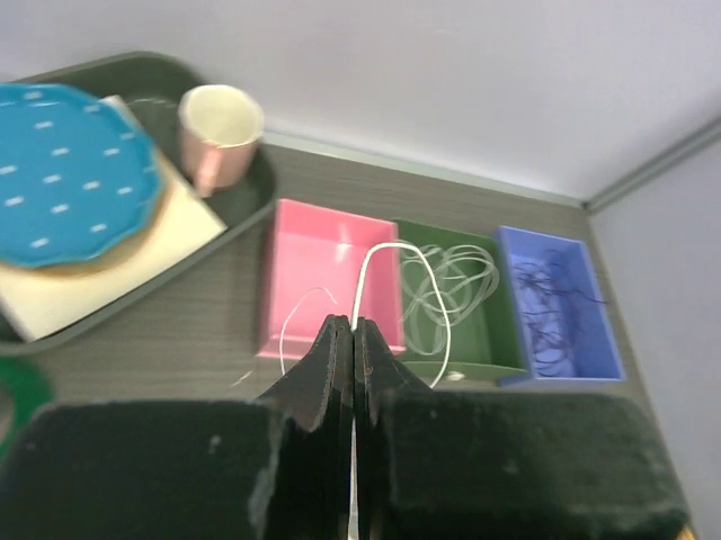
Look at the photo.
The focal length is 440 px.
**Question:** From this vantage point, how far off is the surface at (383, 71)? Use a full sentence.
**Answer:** From the viewpoint of this photo, the surface at (383, 71) is 22.9 inches away.

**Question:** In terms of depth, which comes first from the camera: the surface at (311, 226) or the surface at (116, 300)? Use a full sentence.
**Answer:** Weighing the surface at (311, 226) against the surface at (116, 300) for camera distance, the nearer is the surface at (116, 300).

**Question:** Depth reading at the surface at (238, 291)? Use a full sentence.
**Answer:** The scene depth at the surface at (238, 291) is 20.4 inches.

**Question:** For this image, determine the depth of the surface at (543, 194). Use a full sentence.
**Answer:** Along the camera's viewing axis, the surface at (543, 194) is 34.0 inches out.

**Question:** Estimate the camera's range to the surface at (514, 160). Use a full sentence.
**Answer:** Looking through the camera, the surface at (514, 160) is about 30.7 inches away.

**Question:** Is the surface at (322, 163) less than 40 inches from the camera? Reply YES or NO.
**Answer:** YES.

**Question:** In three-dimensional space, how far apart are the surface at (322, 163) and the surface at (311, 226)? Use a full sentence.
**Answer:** The surface at (322, 163) and the surface at (311, 226) sit about 5.5 inches from each other.

